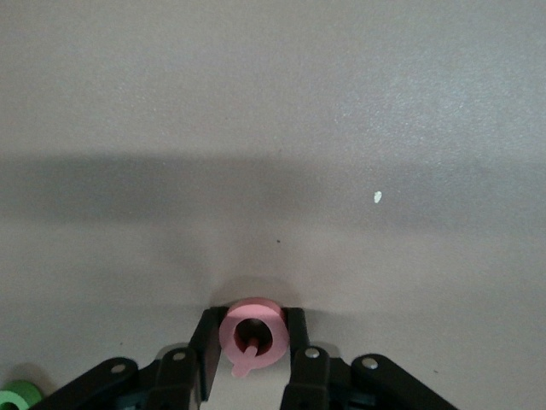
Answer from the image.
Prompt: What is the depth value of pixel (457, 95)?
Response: 136 millimetres

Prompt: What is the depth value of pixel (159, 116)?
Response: 143 millimetres

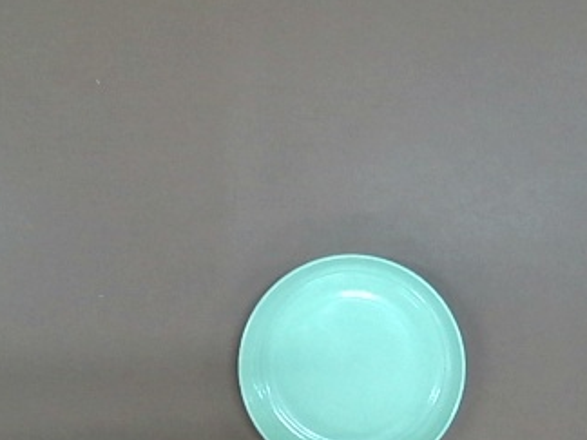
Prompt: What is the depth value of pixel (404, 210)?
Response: 628 millimetres

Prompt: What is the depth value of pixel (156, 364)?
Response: 638 millimetres

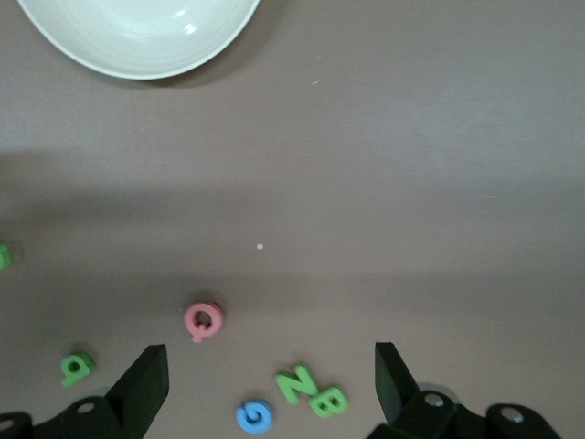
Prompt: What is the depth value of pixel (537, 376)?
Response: 326 millimetres

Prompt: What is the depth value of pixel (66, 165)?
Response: 302 millimetres

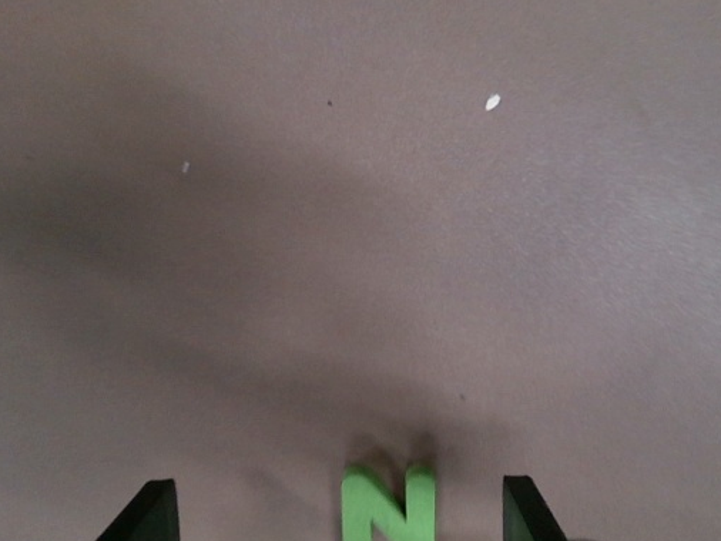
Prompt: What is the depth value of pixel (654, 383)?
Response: 168 millimetres

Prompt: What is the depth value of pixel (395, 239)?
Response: 168 millimetres

